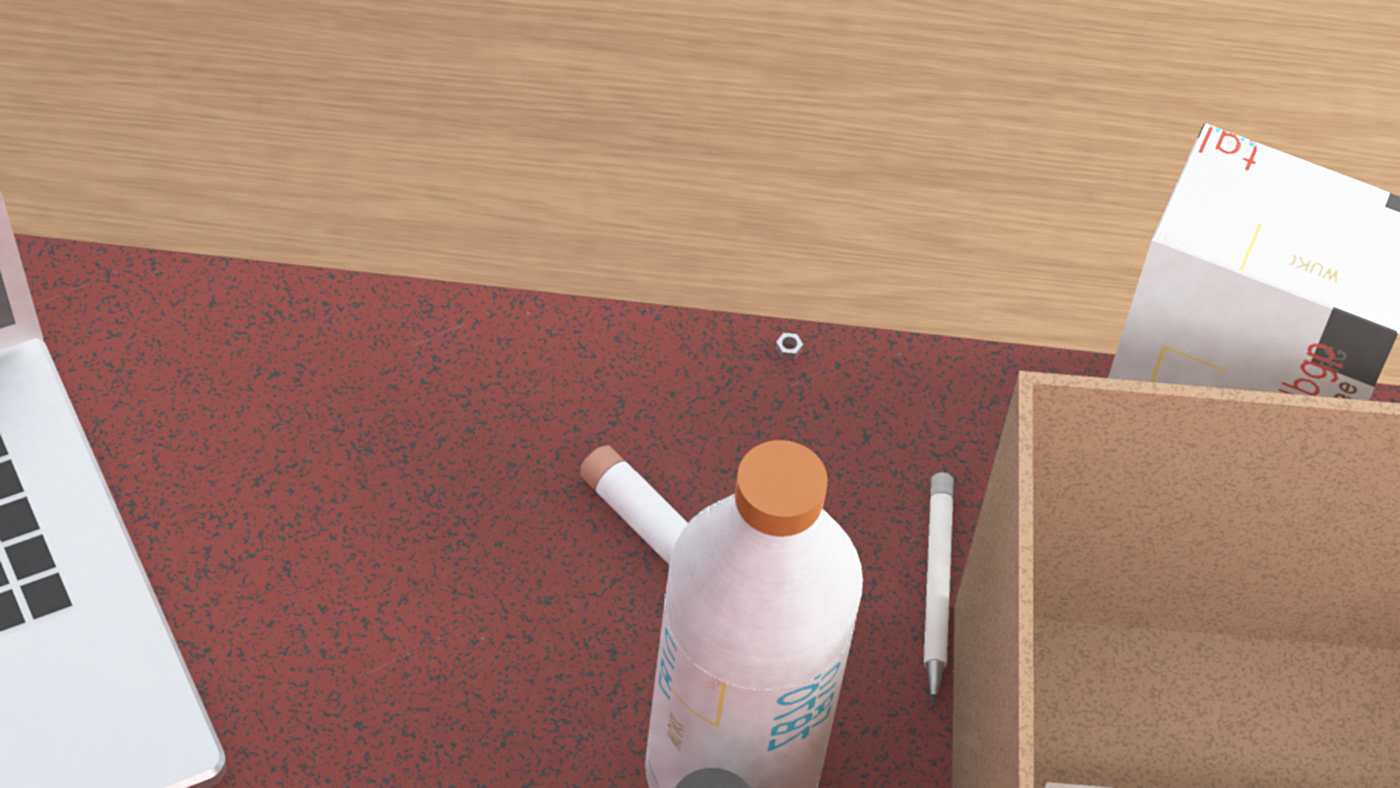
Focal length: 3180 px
In the actual world, the bottle located at (755, 629) is how far from the nut located at (790, 340)? Tell me briefly.
Answer: Straight line: 0.28 meters.
What's the z-distance of the pen located at (938, 581) from the camera? Answer in a sentence.
Answer: The pen located at (938, 581) sits about 1.28 meters away.
Distance of the nut located at (790, 340) from the lens? Tell me briefly.
Answer: Approximately 1.35 meters.
What's the range from the camera to the box located at (1266, 278)? Tell me briefly.
Answer: Roughly 1.19 meters.
